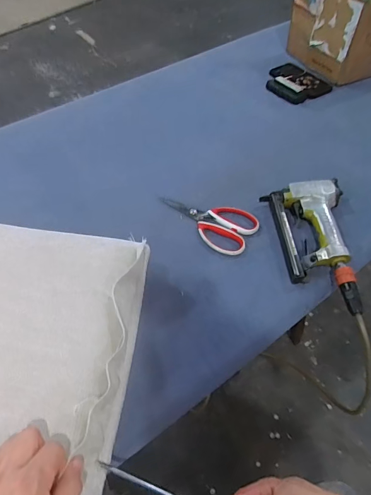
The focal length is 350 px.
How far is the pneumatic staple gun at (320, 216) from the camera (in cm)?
60.4
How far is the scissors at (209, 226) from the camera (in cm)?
63.2
